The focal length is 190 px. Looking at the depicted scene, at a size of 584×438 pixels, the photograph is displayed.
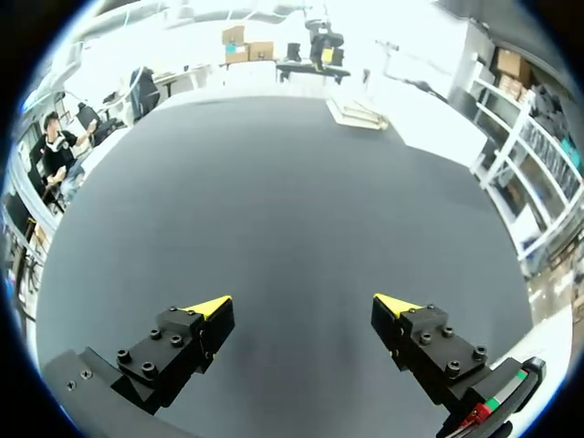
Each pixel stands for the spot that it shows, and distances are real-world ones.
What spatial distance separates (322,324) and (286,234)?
0.401ft

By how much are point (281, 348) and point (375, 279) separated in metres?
0.14

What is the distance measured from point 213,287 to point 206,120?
0.48 metres

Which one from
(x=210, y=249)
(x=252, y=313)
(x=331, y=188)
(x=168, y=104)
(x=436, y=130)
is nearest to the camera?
(x=252, y=313)

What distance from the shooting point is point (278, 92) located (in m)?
0.63

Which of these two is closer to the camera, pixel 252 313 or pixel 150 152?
pixel 252 313

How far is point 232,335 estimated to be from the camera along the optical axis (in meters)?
0.17

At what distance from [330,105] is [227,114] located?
0.33 metres

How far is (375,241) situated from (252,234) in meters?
0.17

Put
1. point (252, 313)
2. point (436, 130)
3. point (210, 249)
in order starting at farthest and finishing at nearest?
point (436, 130)
point (210, 249)
point (252, 313)

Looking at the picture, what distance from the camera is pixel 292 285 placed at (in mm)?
213

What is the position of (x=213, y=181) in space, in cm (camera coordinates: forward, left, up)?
(30.0, 14.9, 7.8)

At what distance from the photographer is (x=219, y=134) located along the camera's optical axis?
1.302 feet

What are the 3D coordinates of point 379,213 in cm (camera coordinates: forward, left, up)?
(29.0, -12.2, 2.1)

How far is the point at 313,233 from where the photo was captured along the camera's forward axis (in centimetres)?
25.7

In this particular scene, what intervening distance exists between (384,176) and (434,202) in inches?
4.80

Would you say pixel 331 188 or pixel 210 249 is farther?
pixel 331 188

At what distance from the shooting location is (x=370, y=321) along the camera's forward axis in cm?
19.3

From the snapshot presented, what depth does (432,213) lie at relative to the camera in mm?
307

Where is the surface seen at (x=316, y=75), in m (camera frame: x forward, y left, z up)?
(1.489, -0.142, 1.506)

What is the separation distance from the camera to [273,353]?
16.6cm

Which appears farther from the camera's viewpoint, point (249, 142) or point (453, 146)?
point (453, 146)

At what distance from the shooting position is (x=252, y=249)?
0.23 m
